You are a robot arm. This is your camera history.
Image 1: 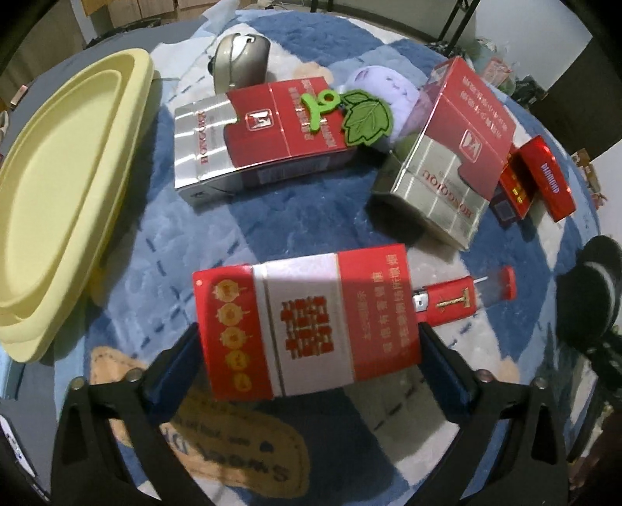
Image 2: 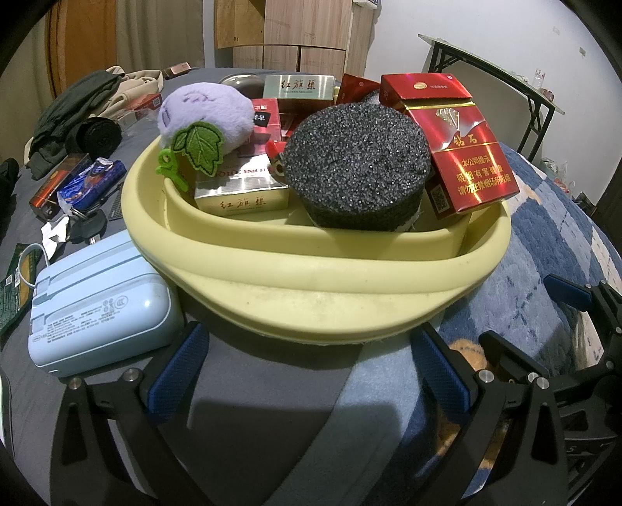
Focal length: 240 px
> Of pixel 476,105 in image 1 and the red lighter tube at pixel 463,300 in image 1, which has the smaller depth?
pixel 476,105 in image 1
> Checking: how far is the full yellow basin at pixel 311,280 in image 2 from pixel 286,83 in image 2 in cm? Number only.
21.8
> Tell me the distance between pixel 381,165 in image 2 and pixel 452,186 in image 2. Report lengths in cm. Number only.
4.1
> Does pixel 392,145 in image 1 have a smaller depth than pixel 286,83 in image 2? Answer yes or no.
Yes.
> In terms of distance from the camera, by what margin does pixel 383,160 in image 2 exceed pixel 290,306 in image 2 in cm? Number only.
2.0
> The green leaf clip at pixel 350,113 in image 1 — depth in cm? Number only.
9.6
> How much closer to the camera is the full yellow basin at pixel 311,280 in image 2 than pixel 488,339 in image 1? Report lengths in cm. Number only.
2.7
